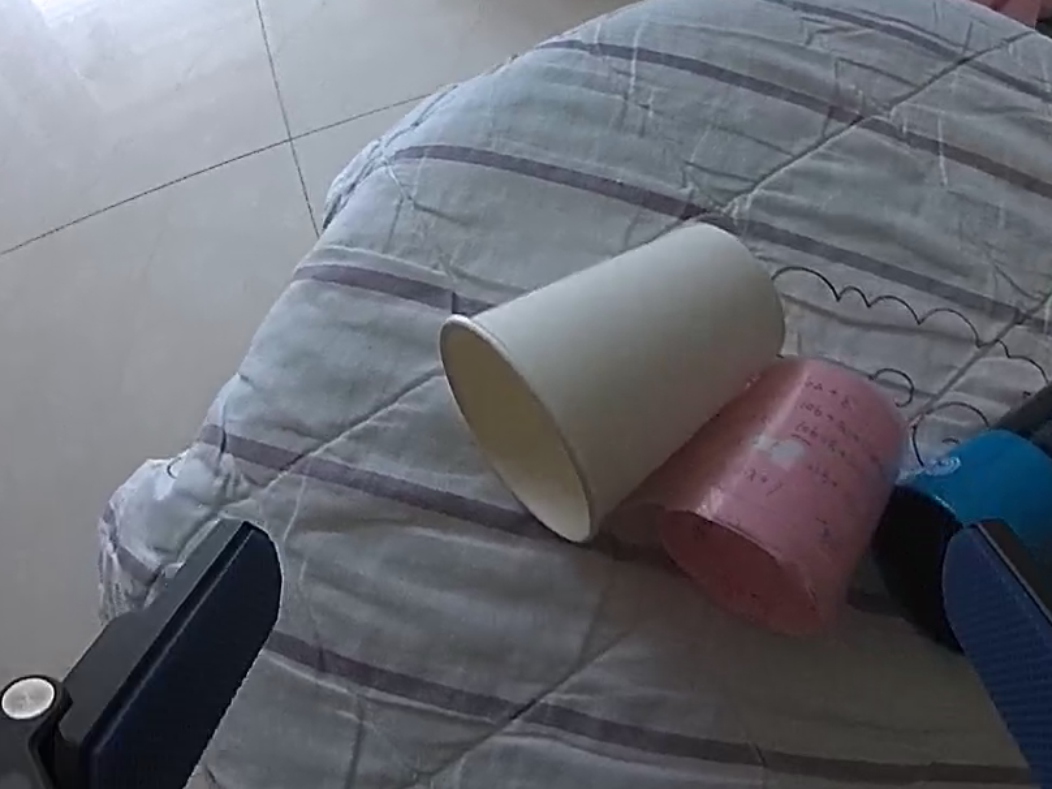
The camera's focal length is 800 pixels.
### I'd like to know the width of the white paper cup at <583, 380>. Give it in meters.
0.058 meters

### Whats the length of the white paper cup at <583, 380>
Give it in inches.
4.0 inches

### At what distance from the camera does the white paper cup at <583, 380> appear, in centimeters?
20.3 centimeters

